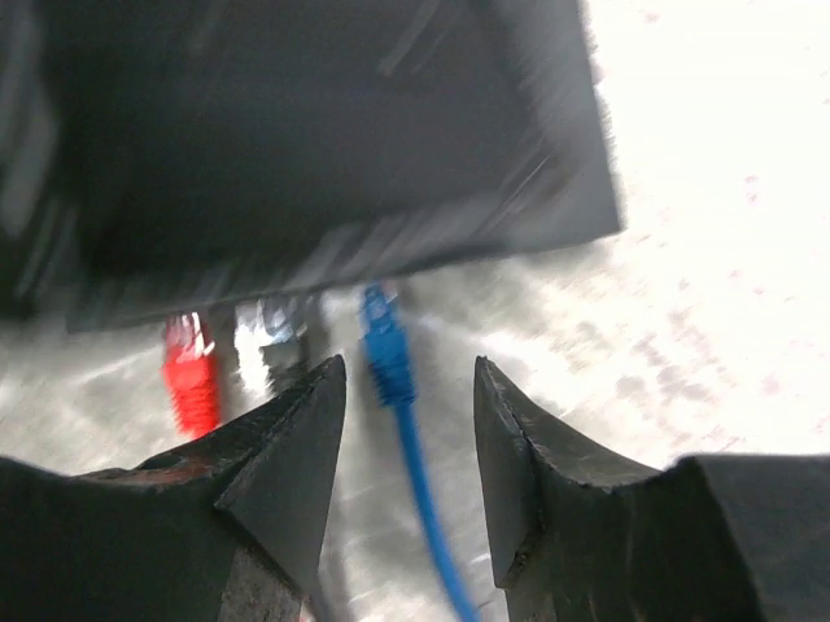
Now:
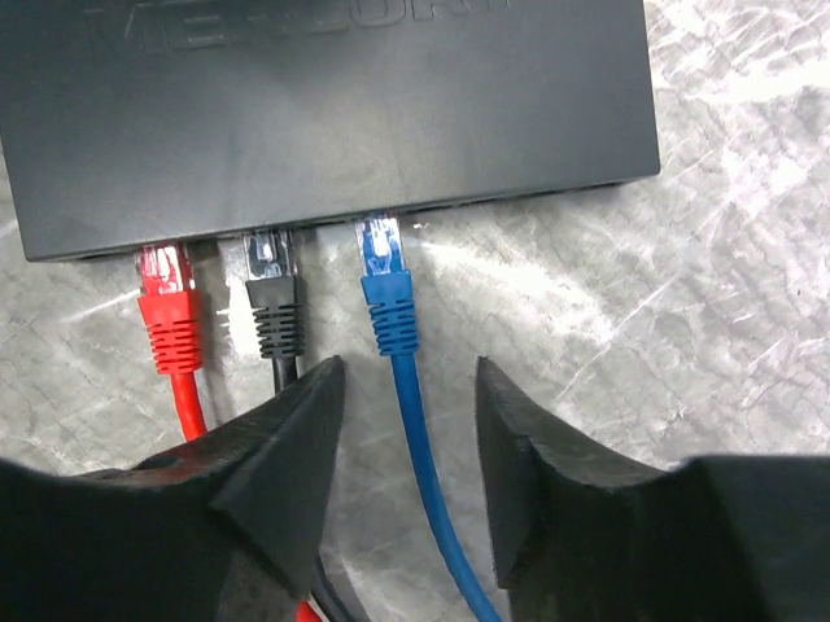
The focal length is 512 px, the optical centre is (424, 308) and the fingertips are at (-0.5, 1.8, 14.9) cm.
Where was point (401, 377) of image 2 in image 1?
[400, 425]
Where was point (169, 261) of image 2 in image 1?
[191, 327]
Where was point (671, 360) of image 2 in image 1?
[632, 420]
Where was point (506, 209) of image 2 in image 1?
[476, 281]
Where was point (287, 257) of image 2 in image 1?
[295, 321]
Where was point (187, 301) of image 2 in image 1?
[205, 367]
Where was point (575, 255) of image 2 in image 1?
[538, 323]
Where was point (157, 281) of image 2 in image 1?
[180, 348]
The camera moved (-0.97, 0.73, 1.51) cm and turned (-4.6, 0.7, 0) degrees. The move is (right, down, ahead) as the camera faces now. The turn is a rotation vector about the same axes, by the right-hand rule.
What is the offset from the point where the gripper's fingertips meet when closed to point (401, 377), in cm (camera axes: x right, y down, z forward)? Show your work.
In image 1: (400, 425)
Lens distortion: small
Without the rotation = (400, 425) rotated by (4.6, -0.7, 0) degrees = (394, 382)
Shift in x = 394 - 401 = -7 px, too small to triangulate
Depth ≈ 14.3 cm
Right of the camera = (x - centre x) * depth / focal length = (401 - 424) * 14.3 / 512 = -0.6 cm
Down from the camera = (y - centre y) * depth / focal length = (377 - 308) * 14.3 / 512 = 1.9 cm
From the fingertips = (right, down, depth) - fingertips = (-0.6, 1.9, 14.3) - (-0.5, 1.8, 14.9) = (-0.1, 0.1, -0.6) cm
Would the fingertips close on that exact spot? yes
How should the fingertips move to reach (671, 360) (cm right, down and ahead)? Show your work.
In image 1: (632, 420)
Lens distortion: small
Without the rotation = (632, 420) rotated by (4.6, -0.7, 0) degrees = (622, 377)
Shift in x = 622 - 671 = -49 px
Pixels from centre = 622 - 424 = 198 px
Depth = (focal length * move right - pixels from centre * move ahead) / shift = (512 * (-0.97) - 198 * 1.51) / (-49) = (-496.64 - 298.98) / (-49) = -795.62 / (-49) = 16.2 cm
Right of the camera = (x - centre x) * depth / focal length = (671 - 424) * 16.2 / 512 = 7.8 cm
Down from the camera = (y - centre y) * depth / focal length = (360 - 308) * 16.2 / 512 = 1.6 cm
From the fingertips = (right, down, depth) - fingertips = (7.8, 1.6, 16.2) - (-0.5, 1.8, 14.9) = (8.3, -0.2, 1.3) cm
Would the fingertips close on that exact spot? no
